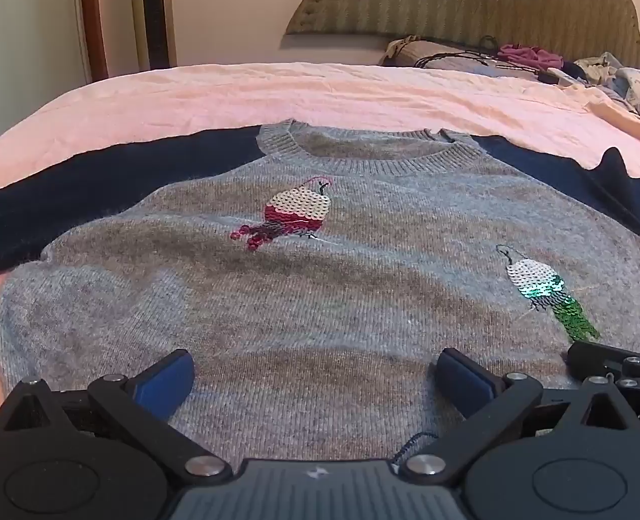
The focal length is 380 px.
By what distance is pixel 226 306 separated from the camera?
0.181m

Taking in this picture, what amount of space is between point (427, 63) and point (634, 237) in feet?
3.182

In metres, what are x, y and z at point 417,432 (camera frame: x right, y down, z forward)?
(0.038, 0.067, 0.134)

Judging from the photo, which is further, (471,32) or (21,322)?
(471,32)

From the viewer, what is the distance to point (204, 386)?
0.487ft

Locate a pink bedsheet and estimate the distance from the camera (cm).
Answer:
[271,95], 44.5 cm

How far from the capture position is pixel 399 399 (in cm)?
14.3

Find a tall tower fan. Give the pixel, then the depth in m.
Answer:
[151,0], 0.900 m

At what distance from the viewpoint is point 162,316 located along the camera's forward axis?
0.175m

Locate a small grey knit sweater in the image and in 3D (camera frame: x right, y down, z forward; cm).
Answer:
(321, 292), at (0.1, 1.6, 18.3)

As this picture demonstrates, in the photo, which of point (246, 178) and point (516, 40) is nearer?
point (246, 178)

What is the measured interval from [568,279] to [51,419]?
251 mm

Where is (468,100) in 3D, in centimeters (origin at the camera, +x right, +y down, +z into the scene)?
(20.5, -22.1, 46.1)

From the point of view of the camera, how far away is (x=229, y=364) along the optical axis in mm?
155

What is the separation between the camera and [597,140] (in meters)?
0.413

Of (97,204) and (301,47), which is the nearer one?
(97,204)

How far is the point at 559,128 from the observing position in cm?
42.7

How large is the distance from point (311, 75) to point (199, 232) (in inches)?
17.20

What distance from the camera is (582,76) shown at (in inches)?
45.55

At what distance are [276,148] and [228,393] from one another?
0.236 meters
